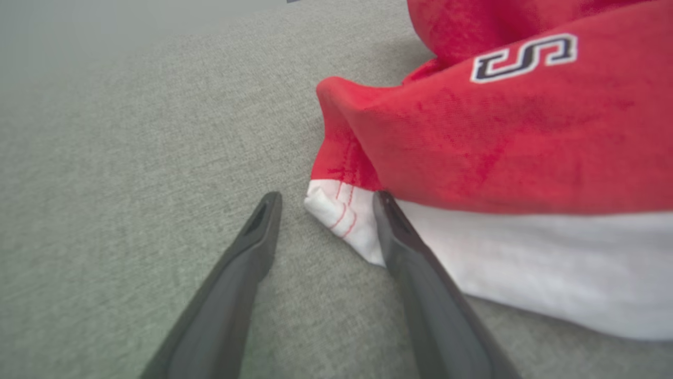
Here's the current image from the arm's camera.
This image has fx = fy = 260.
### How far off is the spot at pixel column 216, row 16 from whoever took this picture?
Roughly 19.1cm.

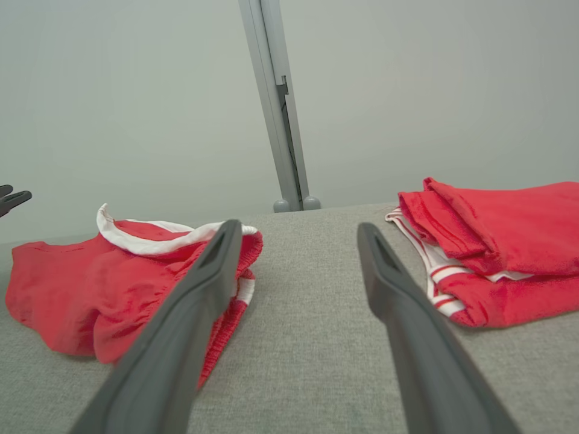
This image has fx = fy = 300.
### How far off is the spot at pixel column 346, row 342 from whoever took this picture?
Roughly 19.0cm.

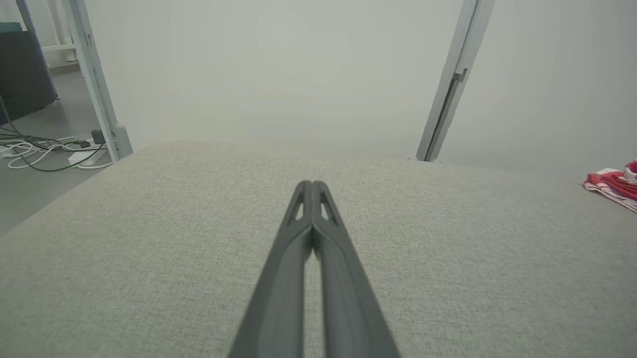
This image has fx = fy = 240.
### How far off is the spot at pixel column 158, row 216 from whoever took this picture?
Roughly 26.8cm.

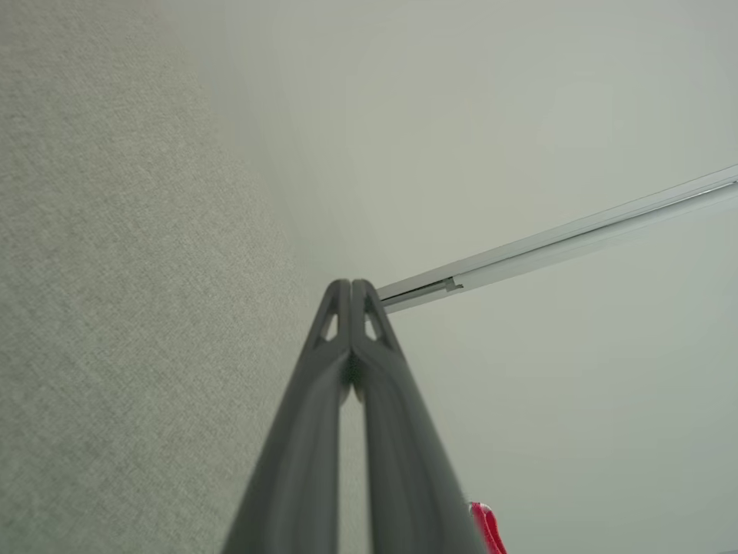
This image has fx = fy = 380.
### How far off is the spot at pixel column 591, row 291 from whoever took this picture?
Roughly 71.5cm.

